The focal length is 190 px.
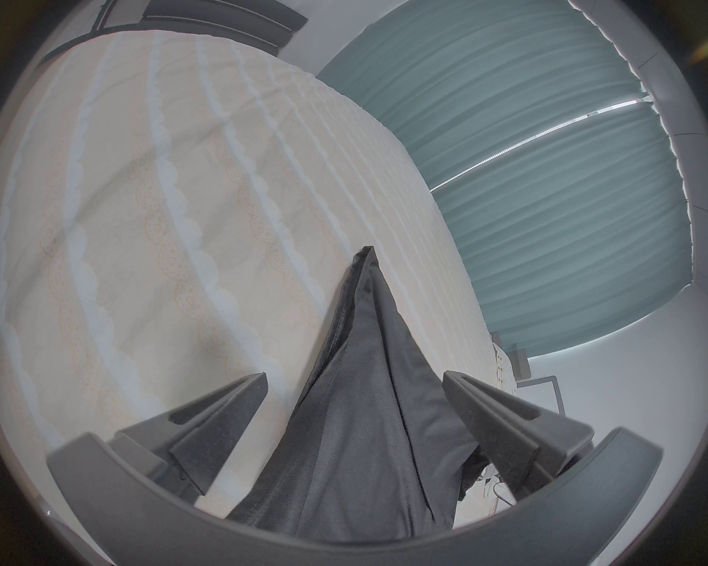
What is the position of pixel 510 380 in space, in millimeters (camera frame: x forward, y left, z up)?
(899, -980, -610)

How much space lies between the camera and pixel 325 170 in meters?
0.25

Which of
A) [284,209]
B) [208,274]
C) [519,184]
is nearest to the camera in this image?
[208,274]

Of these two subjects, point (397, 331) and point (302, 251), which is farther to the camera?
point (397, 331)

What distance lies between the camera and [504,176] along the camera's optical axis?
98.6 centimetres

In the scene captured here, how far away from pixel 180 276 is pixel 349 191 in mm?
258

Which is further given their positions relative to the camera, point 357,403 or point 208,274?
point 357,403

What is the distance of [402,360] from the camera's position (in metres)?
0.22

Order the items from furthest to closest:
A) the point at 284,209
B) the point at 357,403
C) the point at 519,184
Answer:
1. the point at 519,184
2. the point at 284,209
3. the point at 357,403

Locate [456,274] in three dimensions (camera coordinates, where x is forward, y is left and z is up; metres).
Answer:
(0.736, -0.429, 0.032)

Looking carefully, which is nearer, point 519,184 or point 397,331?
point 397,331

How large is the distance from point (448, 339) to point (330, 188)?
40.8 cm

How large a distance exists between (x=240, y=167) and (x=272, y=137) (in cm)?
8.5

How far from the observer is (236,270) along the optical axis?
0.13 meters

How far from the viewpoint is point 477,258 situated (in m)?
1.31

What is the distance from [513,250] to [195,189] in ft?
5.44

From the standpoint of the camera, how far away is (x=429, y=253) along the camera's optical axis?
19.79 inches

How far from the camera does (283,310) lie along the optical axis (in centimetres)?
14.6

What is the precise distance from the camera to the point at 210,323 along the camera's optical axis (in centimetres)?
10.3

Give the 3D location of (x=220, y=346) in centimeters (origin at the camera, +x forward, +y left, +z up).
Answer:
(10.4, 8.5, -4.1)

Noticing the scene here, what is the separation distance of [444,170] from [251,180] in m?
1.47

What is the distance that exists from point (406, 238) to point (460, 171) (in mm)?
1203

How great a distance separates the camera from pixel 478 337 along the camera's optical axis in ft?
2.51
